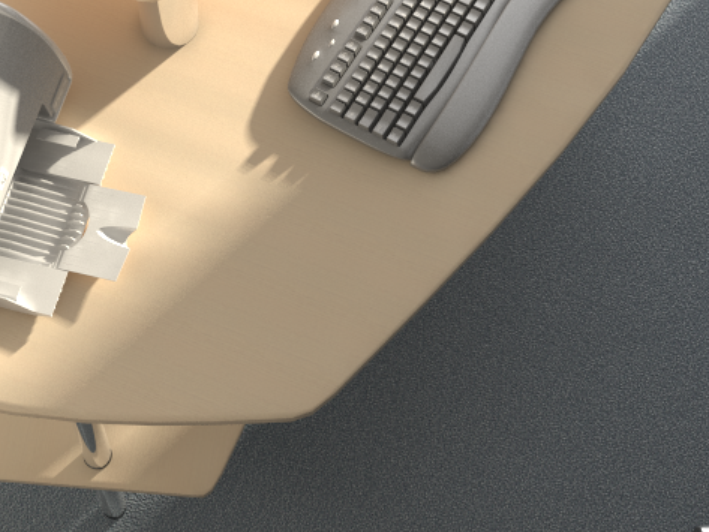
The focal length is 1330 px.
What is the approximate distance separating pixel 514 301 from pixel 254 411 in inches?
39.6

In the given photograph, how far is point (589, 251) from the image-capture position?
8.41 feet

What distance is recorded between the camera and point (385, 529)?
229 centimetres

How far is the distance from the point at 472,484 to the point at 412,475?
0.34 feet

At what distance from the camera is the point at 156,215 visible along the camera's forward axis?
1.71m

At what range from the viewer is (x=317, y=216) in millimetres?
1720

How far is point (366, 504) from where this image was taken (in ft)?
7.56

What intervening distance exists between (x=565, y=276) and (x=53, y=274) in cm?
118

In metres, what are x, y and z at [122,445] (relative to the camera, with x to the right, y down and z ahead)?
(-0.36, 0.28, 2.03)

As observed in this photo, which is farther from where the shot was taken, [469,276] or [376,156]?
[469,276]

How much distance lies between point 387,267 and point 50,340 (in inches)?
17.0

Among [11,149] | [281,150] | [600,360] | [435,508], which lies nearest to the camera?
[11,149]

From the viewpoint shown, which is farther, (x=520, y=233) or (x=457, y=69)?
(x=520, y=233)

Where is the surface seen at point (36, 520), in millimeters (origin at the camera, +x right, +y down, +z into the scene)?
(-548, 441, 2247)

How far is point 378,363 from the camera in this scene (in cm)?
243

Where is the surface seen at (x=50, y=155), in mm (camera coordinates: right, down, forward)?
(-398, -146, 1719)

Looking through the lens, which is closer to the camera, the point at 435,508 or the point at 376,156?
the point at 376,156

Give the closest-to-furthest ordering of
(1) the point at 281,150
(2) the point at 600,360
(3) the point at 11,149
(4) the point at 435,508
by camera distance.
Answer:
(3) the point at 11,149 → (1) the point at 281,150 → (4) the point at 435,508 → (2) the point at 600,360

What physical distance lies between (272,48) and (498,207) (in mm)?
383

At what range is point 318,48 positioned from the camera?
181 cm

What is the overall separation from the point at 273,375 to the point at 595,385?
98 cm

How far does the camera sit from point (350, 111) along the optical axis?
1.76 meters

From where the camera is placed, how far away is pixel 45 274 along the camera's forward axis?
1639mm
